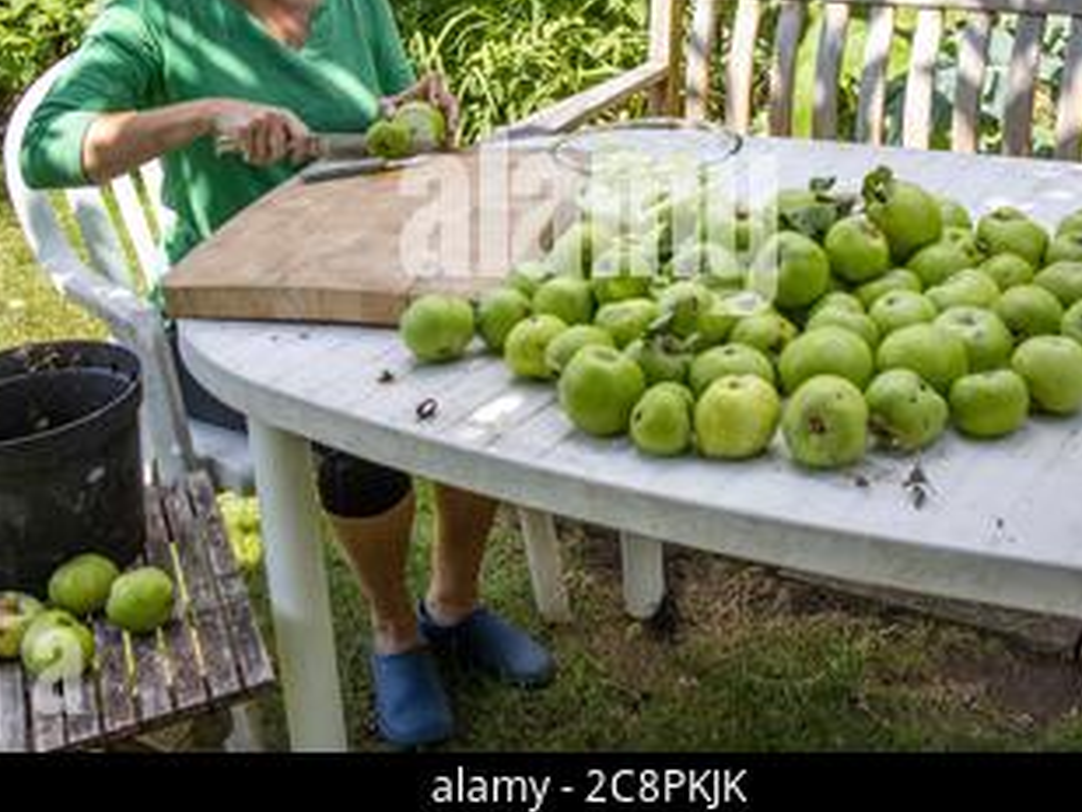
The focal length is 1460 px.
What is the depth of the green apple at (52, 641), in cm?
187.7
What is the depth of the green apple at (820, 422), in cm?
149.4
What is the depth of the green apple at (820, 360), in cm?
156.6
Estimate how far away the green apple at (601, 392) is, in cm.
158.6
